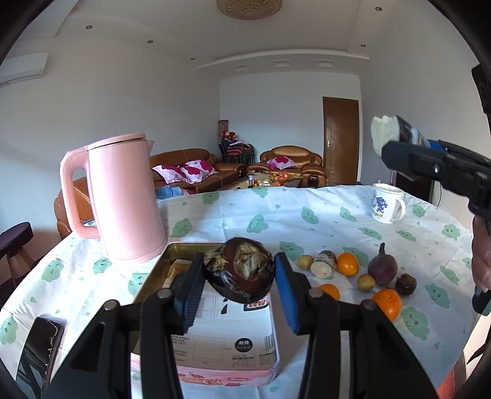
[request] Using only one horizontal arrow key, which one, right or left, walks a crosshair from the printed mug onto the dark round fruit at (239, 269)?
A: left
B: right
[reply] A
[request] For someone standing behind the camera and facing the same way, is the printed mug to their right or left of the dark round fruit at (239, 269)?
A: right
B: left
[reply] A
